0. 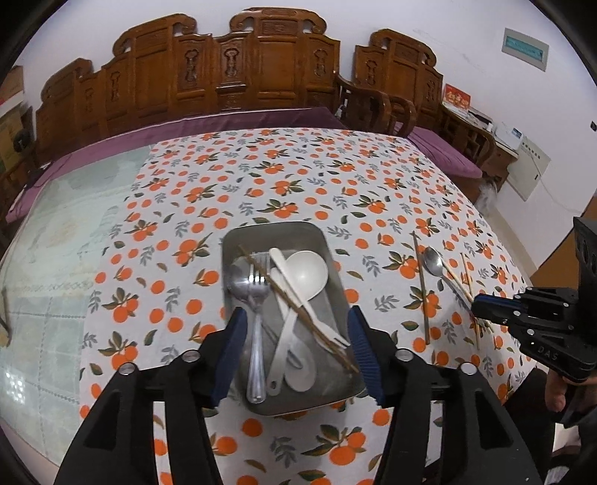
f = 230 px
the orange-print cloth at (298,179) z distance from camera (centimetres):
44.1
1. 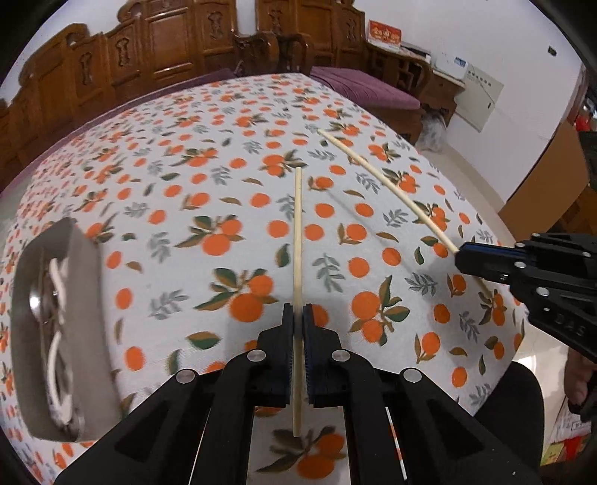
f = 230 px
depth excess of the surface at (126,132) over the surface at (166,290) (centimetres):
14.6
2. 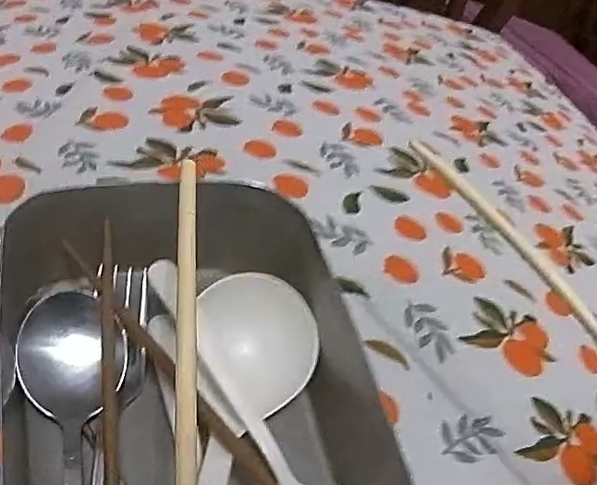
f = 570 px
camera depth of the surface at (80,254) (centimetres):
23.7
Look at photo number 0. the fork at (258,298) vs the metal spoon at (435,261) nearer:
fork
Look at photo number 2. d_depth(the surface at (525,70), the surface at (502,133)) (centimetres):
19.3
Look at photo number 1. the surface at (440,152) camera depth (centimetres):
138.6
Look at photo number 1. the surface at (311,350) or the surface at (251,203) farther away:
surface at (251,203)
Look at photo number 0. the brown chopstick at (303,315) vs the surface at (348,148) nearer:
brown chopstick at (303,315)
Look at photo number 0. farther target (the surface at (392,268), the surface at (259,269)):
surface at (392,268)
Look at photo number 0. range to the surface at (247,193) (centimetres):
39.9
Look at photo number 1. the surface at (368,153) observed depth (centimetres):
30.8
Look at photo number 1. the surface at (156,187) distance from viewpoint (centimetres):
23.8
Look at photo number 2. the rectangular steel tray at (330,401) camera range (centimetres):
21.9
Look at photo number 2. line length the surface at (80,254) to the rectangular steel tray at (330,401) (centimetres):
12.4
